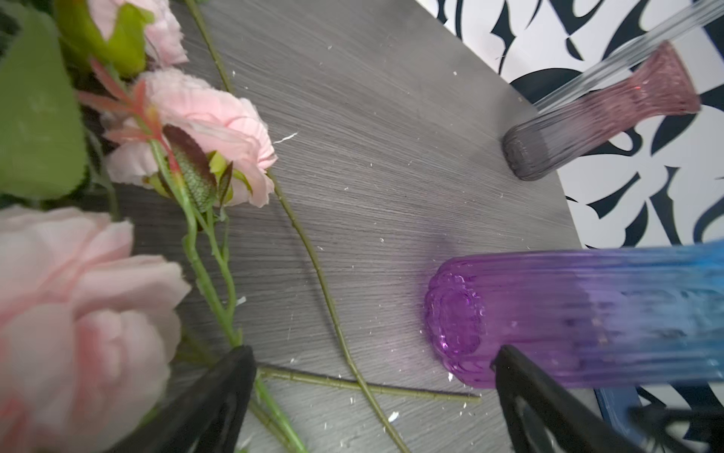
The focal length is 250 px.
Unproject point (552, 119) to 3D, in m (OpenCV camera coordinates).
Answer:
(0.294, -0.148, 0.409)

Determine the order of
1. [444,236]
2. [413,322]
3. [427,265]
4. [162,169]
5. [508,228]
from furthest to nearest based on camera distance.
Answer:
[508,228] > [444,236] > [427,265] > [413,322] > [162,169]

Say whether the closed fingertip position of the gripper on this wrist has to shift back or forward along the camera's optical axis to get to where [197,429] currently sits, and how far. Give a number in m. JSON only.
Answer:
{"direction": "back", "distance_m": 0.021}

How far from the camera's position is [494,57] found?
1.929 feet

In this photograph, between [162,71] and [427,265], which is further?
[427,265]

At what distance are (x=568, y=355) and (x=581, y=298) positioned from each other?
3.6 cm

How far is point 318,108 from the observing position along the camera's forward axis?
0.755 ft

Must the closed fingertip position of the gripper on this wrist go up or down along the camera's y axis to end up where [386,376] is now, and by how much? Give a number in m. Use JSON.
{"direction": "down", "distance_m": 0.063}

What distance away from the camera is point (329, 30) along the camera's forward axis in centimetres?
27.3

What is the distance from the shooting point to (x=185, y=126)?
0.350 feet

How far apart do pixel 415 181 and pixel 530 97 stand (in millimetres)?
645

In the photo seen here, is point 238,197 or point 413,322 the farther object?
point 413,322

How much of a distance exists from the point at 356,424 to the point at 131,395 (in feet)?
0.47

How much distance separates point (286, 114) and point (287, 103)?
1.1cm

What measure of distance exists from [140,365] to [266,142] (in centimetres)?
10.4

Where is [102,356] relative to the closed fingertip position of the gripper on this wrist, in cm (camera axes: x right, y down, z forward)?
(-6.9, -1.7, -2.8)

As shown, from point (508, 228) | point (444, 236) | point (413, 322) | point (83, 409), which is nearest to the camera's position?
point (83, 409)

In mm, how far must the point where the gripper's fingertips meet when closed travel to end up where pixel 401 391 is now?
130

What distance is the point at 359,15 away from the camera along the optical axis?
314 mm

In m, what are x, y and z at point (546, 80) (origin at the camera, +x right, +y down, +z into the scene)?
(0.458, -0.333, 0.661)

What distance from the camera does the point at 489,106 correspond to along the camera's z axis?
487 mm

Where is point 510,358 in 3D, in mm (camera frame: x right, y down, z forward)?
(45, 43, 82)

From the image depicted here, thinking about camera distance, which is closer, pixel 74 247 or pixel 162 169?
pixel 74 247

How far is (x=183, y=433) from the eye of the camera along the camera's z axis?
0.223 feet

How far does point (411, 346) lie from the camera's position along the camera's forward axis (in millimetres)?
215

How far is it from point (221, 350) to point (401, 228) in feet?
0.55

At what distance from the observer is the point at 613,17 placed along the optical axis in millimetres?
530
